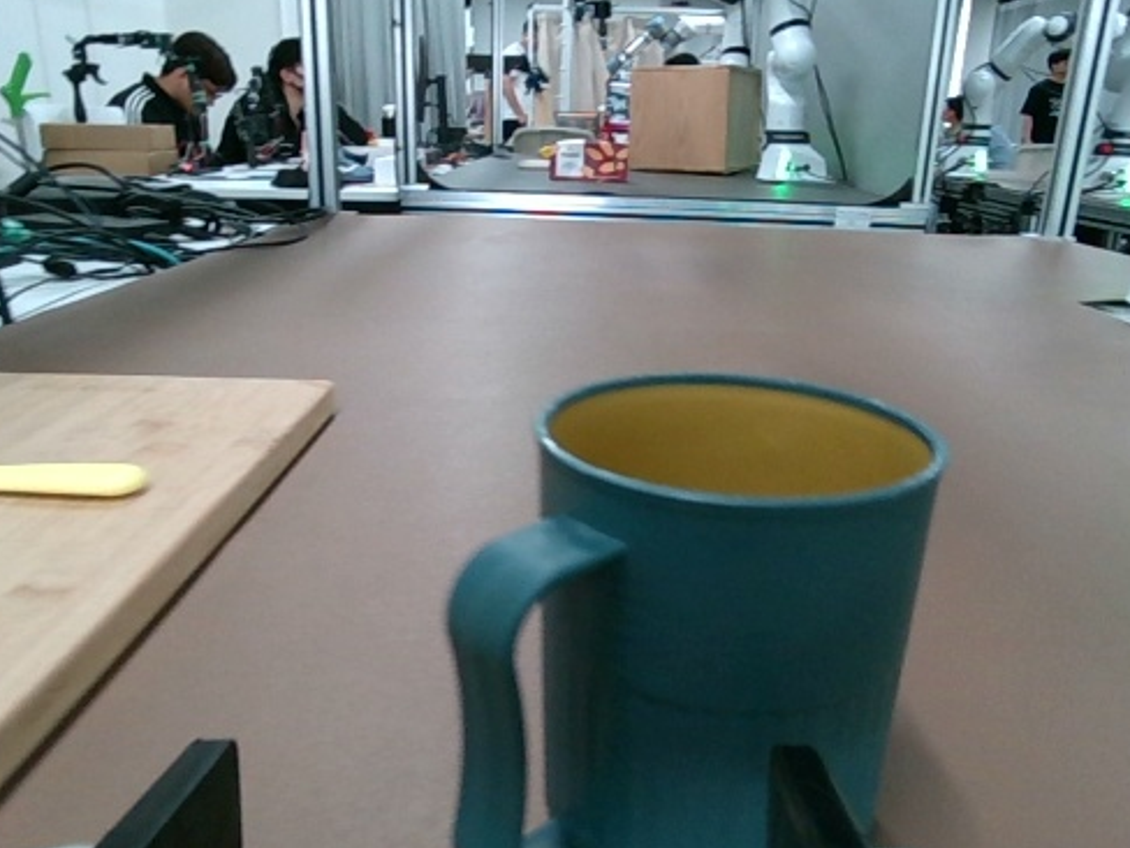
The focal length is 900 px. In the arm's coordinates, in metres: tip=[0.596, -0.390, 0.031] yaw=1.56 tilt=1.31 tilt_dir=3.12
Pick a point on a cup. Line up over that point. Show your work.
Cup: at (721, 561)
Spot straight below the gripper: (509, 761)
Error right in the picture ≈ 0.035 m
Error up in the picture ≈ -0.005 m, ignoring height (the point only appears above the landing spot because of the viewpoint)
Picture right, in the arm's axes = (cos(yaw), sin(yaw)) = (cos(1.56), sin(1.56)) = (0.011, 1.000)
Picture up, in the arm's axes = (-sin(yaw), cos(yaw)) = (-1.000, 0.011)
Move = error right × picture right + error up × picture up = 0.035 × (0.011, 1.000) + (-0.005) × (-1.000, 0.011) = (0.005, 0.035) m
Target = tip + move = (0.596, -0.390) + (0.005, 0.035) = (0.601, -0.355) m
Distance to move = √(0.005² + 0.035²) = 0.035 m
Lined up before the move (within 0.02 m)? 0.035 ≥ 0.02, so no
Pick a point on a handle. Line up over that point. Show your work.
Handle: at (77, 480)
Spot straight below the gripper: (509, 761)
Error right in the picture ≈ -0.171 m
Error up in the picture ≈ 0.173 m
Picture right, in the arm's axes = (cos(yaw), sin(yaw)) = (cos(1.56), sin(1.56)) = (0.011, 1.000)
Picture up, in the arm's axes = (-sin(yaw), cos(yaw)) = (-1.000, 0.011)
Move = error right × picture right + error up × picture up = -0.171 × (0.011, 1.000) + 0.173 × (-1.000, 0.011) = (-0.175, -0.169) m
Target = tip + move = (0.596, -0.390) + (-0.175, -0.169) = (0.421, -0.559) m
Distance to move = √((-0.175)² + (-0.169)²) = 0.243 m
Lined up before the move (within 0.02 m)? 0.243 ≥ 0.02, so no
